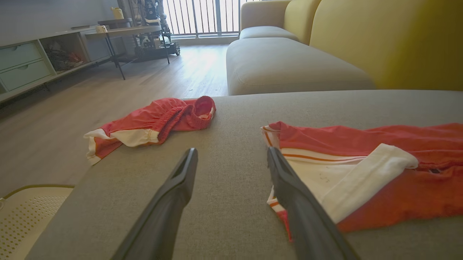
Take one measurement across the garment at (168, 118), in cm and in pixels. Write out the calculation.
Actual size ~ 24.9 cm
Endpoints: (89, 147), (213, 102)
Size in pixels = sqrt((213 - 89)**2 + (147 - 102)**2) = 132 px
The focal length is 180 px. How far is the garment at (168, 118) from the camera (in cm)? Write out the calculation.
Distance from the camera = focal length * actual size / size in pixels = 180 * 24.9 / 132 = 34.0 cm
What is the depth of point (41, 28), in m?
1.80
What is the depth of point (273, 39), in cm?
134.9
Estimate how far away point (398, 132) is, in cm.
25.7
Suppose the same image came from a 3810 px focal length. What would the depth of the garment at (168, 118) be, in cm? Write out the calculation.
Distance from the camera = focal length * actual size / size in pixels = 3810 * 24.9 / 132 = 718.7 cm
